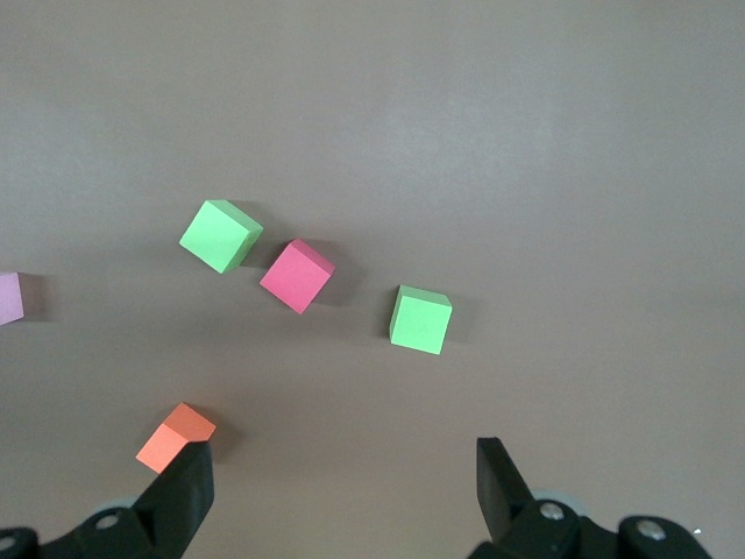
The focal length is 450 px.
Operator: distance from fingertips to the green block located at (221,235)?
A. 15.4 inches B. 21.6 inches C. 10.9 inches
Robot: A
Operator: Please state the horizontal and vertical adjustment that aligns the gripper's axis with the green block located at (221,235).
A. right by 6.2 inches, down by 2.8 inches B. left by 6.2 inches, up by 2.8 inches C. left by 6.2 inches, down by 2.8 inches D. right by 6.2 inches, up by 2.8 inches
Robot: B
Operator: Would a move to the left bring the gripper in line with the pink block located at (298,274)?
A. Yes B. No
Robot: A
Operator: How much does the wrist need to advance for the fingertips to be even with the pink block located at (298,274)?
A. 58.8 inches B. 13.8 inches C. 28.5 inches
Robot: B
